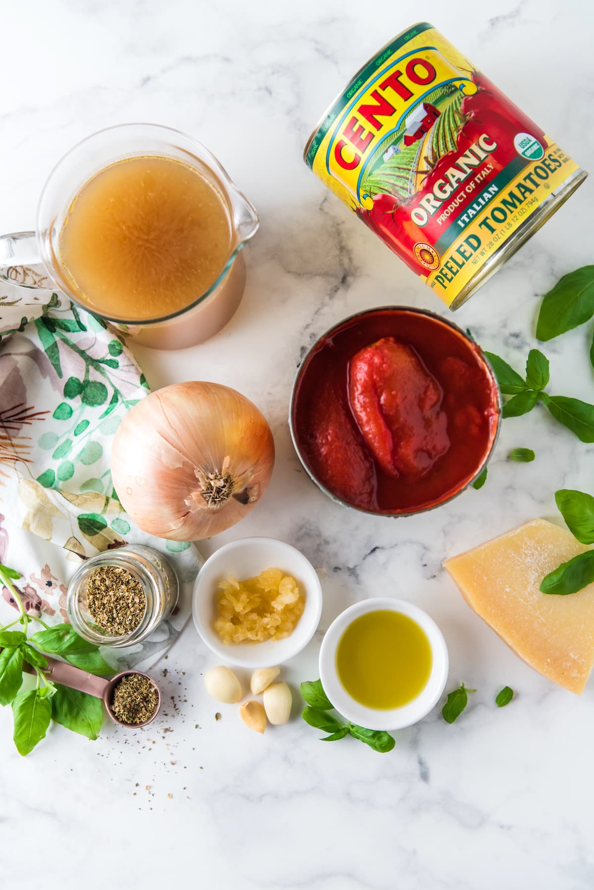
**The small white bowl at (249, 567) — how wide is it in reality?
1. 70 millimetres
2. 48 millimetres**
1.

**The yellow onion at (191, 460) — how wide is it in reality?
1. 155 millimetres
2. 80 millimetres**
2.

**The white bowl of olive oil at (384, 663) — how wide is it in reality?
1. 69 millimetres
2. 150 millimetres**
1.

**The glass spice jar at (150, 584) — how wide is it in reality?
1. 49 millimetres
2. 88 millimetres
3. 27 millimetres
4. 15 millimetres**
1.

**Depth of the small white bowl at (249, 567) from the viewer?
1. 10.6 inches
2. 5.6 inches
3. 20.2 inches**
3.

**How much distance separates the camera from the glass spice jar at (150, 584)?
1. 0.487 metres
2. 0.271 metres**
1.

